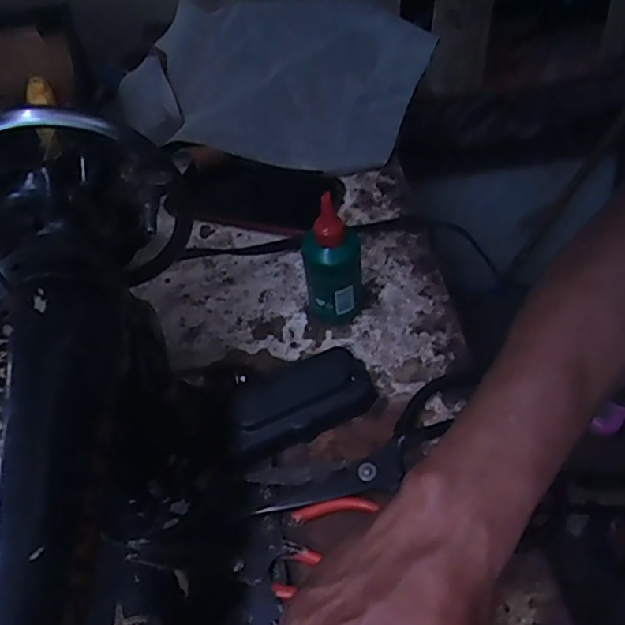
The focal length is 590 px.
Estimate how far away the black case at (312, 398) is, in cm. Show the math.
Opposite edges: (231, 434), (367, 371)
Physical size ≈ 10.4 cm
Size in the image = sqrt((367 - 231)^2 + (434 - 371)^2) = 150 px
Depth = focal length * physical size / size in the image = 590 * 10.4 / 150 = 40.9 cm
